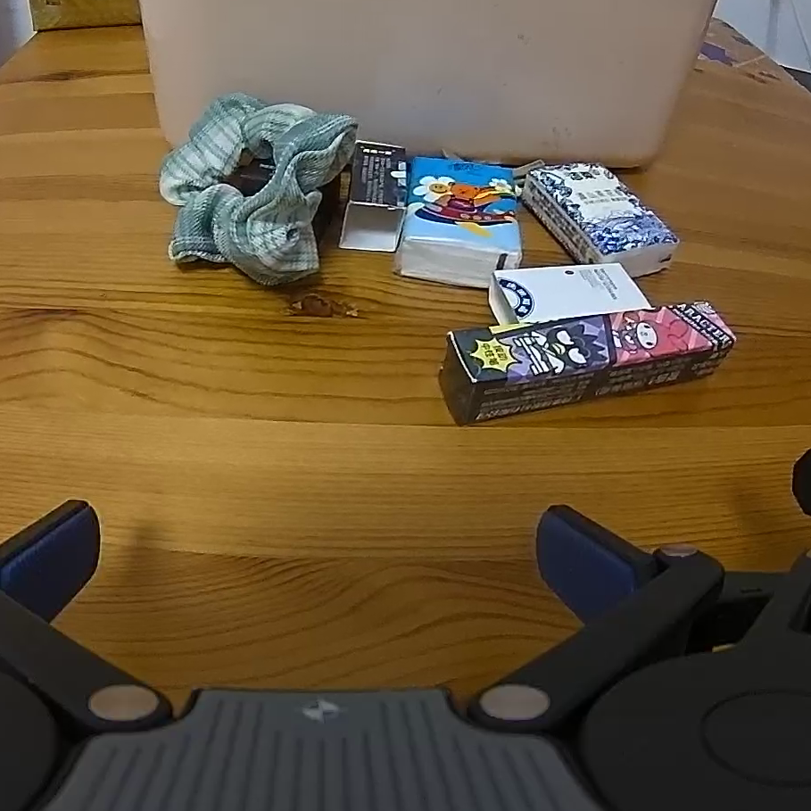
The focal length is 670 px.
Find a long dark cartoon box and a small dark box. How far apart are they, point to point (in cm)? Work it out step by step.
Long dark cartoon box: at (587, 359), depth ≈ 20.9 cm
Small dark box: at (375, 181), depth ≈ 27.5 cm
Gap across the image ≈ 9.9 cm
Depth gap = 27.5 − 20.9 = 6.6 cm
Total distance = √(gap across the image² + depth gap²) = √(9.9² + 6.6²) = 11.9 cm
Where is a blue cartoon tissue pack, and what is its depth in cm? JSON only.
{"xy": [461, 222], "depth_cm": 25.9}
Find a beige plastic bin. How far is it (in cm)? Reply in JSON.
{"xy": [413, 34], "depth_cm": 25.9}
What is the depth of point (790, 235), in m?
0.316
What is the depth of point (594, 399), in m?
0.225
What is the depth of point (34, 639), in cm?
7.1
